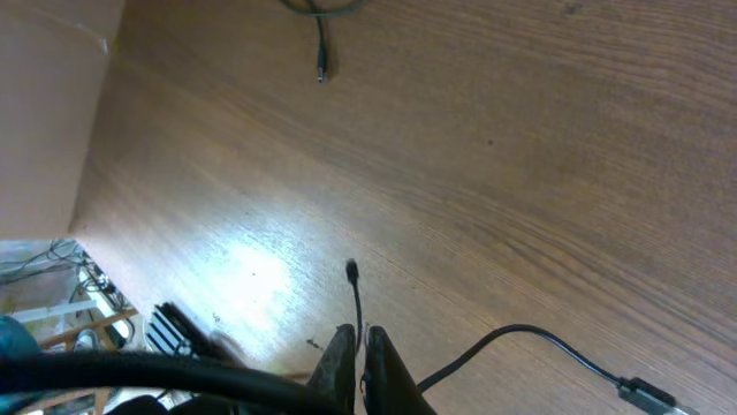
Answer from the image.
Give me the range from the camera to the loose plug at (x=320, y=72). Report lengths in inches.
17.3

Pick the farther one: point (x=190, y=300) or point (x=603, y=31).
point (x=190, y=300)

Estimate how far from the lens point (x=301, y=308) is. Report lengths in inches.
17.9

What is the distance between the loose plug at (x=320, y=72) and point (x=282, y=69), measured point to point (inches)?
2.6

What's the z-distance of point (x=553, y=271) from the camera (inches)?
12.5

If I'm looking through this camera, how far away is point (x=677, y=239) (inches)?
10.9

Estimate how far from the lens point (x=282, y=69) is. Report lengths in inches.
18.8

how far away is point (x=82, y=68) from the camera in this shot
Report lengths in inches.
26.2

